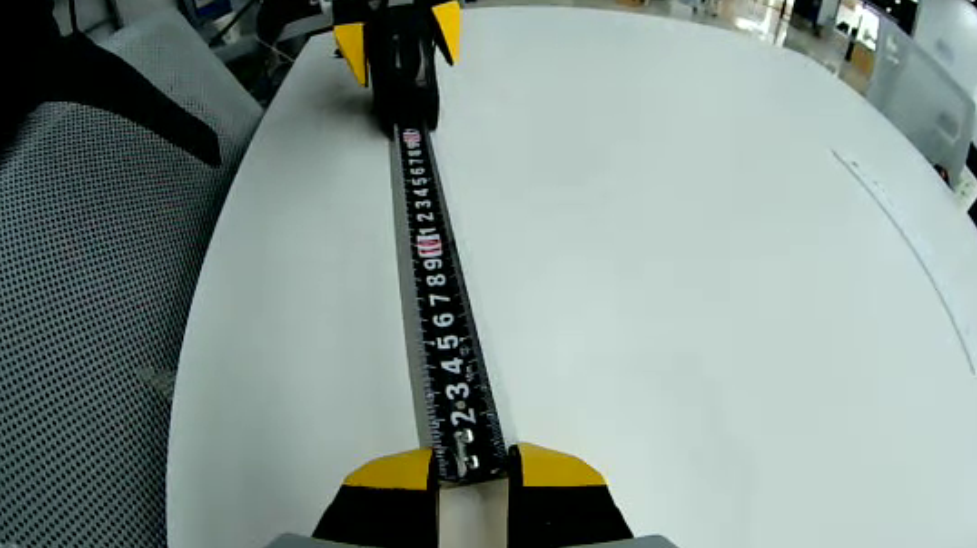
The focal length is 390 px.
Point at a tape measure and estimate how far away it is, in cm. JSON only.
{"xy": [467, 441], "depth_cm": 11.7}
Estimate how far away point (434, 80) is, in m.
0.253
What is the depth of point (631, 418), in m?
0.131
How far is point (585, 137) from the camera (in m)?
0.246
